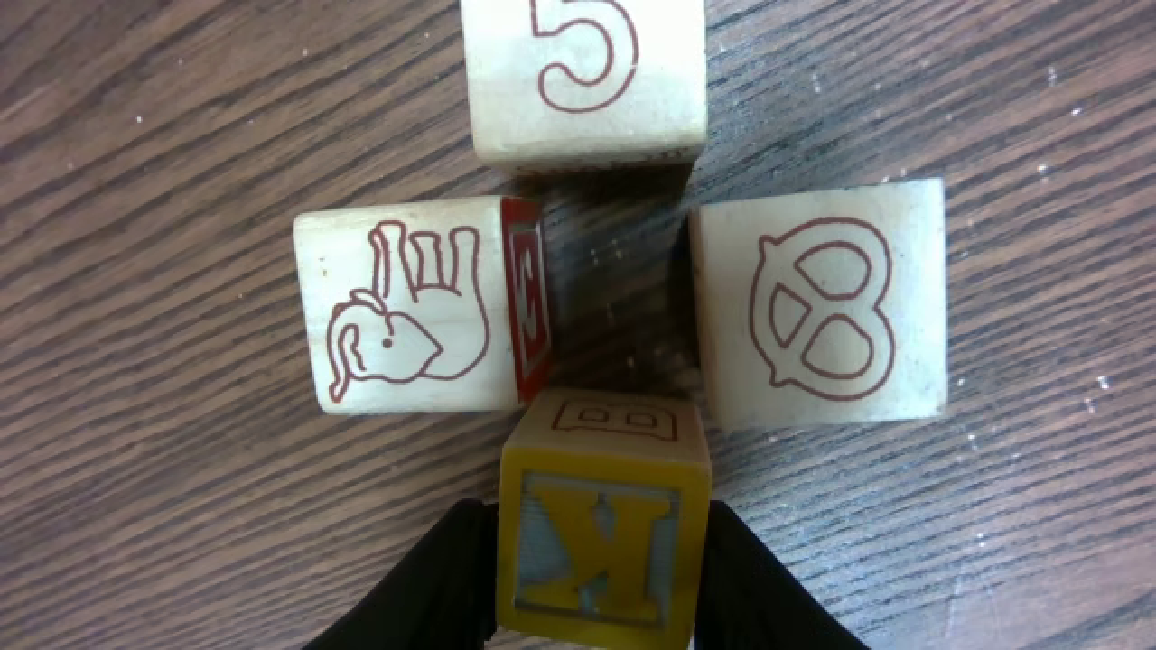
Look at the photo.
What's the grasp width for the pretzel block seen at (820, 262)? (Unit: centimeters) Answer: 3.0 cm.
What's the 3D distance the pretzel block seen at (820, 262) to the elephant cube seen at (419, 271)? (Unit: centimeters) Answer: 5.2 cm.
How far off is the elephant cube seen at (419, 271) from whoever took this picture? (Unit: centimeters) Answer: 7.9 cm.
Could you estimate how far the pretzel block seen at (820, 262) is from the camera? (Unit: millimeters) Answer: 72 mm.
